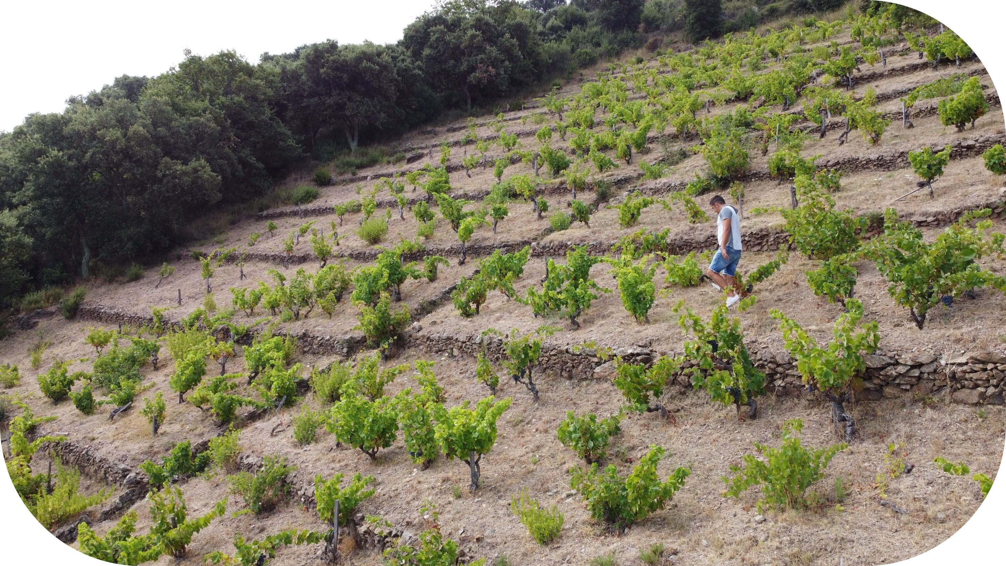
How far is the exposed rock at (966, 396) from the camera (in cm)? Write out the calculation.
Edges: (951, 395), (984, 397)
Actual size ≈ 30.9 cm
Size in the image = √((984 - 951)² + (397 - 395)²) = 33 px
Focal length ≈ 580 px
Distance = focal length · actual size / size in the image = 580 · 30.9 / 33 = 543.1 cm
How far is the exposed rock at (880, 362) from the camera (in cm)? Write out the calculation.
Edges: (863, 359), (895, 361)
Actual size ≈ 32.4 cm
Size in the image = √((895 - 863)² + (361 - 359)²) = 32 px
Distance = focal length · actual size / size in the image = 580 · 32.4 / 32 = 587.2 cm
